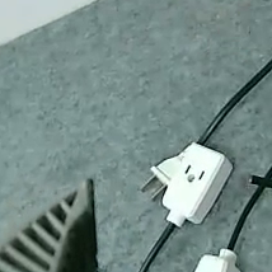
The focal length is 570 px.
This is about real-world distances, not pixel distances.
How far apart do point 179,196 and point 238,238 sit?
4.8 centimetres

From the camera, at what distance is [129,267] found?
40.5 centimetres

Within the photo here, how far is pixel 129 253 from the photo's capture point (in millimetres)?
411

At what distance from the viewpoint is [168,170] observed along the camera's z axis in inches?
16.63

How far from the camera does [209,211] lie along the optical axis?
39.9 centimetres

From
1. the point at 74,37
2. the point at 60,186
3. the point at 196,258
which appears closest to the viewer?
the point at 196,258

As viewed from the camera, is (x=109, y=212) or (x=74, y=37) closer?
(x=109, y=212)

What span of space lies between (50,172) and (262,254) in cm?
20.1

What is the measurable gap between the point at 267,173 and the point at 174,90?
11.9 cm

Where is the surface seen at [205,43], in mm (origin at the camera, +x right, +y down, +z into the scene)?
(60, -79, 487)

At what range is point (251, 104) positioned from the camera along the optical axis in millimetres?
432

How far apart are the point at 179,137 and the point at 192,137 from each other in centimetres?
1.1

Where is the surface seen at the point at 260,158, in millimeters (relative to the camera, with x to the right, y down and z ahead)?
(88, 16, 404)

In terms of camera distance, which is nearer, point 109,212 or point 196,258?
point 196,258

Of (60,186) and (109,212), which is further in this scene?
(60,186)

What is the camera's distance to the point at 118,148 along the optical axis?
0.469m

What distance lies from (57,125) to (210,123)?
15.1 cm

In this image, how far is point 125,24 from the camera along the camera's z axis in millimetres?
547

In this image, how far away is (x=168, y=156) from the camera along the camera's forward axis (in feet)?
1.444

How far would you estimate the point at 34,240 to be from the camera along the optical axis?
10.6 cm

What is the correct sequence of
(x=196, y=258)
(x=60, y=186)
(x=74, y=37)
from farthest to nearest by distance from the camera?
(x=74, y=37) → (x=60, y=186) → (x=196, y=258)

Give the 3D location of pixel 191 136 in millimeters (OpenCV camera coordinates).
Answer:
(43, 0, 440)
